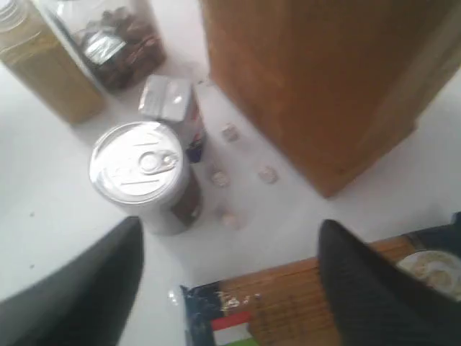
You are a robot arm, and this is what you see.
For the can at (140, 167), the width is 2.5 inches.
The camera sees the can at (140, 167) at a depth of 10.2 inches.
